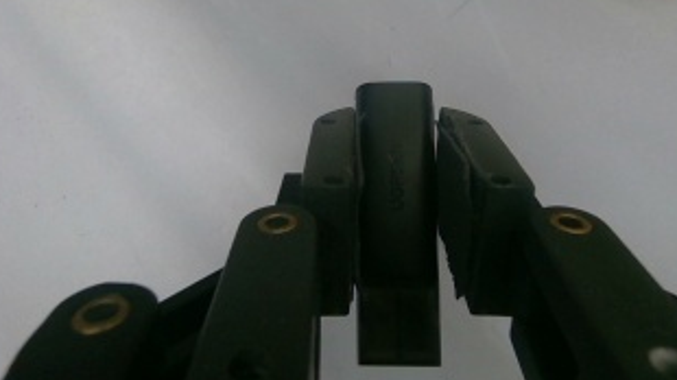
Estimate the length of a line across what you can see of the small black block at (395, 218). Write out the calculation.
Physical size ≈ 5.6 cm
Edges: (392, 83), (400, 364)
Size in pixels = √((400 - 392)² + (364 - 83)²) = 281 px
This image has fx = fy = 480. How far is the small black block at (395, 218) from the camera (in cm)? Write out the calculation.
Distance = focal length × physical size / size in pixels = 480 × 5.6 / 281 = 9.6 cm
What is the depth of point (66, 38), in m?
0.163
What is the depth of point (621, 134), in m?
0.156
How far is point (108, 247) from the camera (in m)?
0.136
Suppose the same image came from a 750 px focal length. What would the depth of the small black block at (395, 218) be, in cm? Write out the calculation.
Distance = focal length × physical size / size in pixels = 750 × 5.6 / 281 = 14.9 cm
